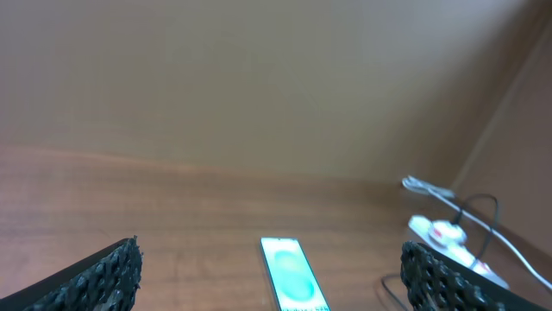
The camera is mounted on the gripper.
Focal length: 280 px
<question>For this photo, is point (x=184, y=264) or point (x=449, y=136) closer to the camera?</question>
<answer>Point (x=184, y=264).</answer>
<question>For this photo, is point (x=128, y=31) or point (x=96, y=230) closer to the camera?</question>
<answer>Point (x=96, y=230).</answer>
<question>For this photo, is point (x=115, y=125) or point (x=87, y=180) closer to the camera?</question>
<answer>Point (x=87, y=180).</answer>
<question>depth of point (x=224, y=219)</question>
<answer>49.2 centimeters.</answer>
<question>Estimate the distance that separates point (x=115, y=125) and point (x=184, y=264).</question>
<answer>34.3 centimeters.</answer>
